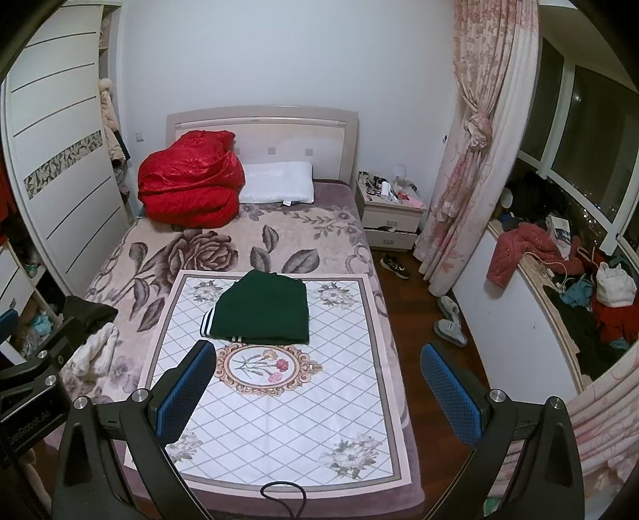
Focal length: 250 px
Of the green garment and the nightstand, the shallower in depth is the green garment.
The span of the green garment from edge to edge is 13 inches.
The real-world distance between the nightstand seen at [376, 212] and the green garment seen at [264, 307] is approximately 43 inches.
